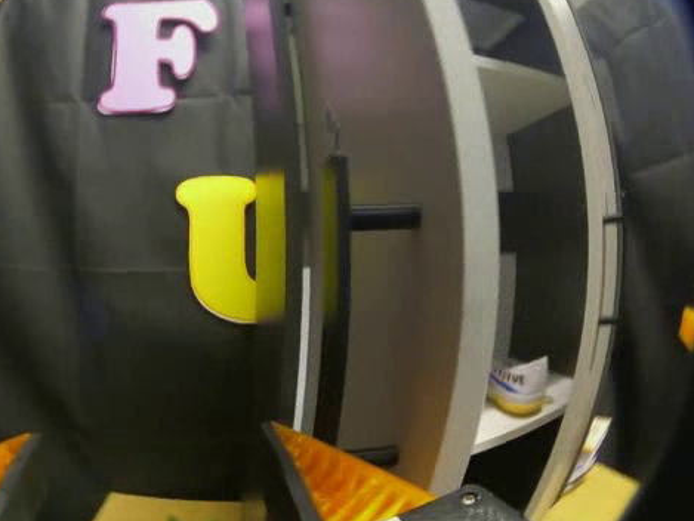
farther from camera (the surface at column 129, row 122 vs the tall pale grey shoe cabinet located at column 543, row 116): The surface at column 129, row 122
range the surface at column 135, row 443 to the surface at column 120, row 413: 9.8 cm
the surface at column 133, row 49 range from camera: 97.4 cm
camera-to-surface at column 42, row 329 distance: 92.2 cm
